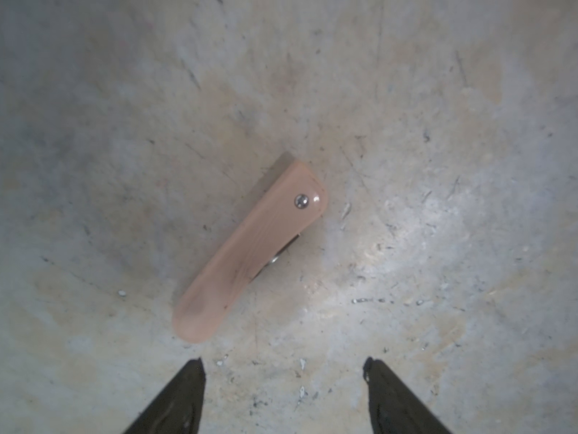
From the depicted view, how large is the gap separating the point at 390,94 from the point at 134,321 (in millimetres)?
157

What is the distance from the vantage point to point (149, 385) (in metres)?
0.14

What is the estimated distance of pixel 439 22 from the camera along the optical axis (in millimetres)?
87

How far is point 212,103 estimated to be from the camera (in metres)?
0.09

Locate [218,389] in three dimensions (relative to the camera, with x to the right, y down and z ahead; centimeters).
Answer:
(-4.3, 9.7, 14.0)

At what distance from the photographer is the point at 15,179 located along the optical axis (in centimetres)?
10.1

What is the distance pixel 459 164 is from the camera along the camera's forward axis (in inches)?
3.97

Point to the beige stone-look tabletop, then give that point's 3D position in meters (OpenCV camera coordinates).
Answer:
(73,188), at (-0.095, -0.011, 0.102)

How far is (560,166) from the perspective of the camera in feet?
0.33

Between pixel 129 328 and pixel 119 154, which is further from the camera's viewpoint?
pixel 129 328

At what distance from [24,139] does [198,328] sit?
0.359ft

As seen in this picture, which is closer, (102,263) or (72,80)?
(72,80)

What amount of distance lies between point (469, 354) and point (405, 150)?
0.11 m

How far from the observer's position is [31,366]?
0.14 metres

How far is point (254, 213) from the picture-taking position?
0.10 m

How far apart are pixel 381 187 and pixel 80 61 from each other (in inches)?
4.88

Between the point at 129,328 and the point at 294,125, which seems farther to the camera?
the point at 129,328

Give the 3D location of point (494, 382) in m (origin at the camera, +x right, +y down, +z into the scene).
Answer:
(0.115, 0.087, 0.138)
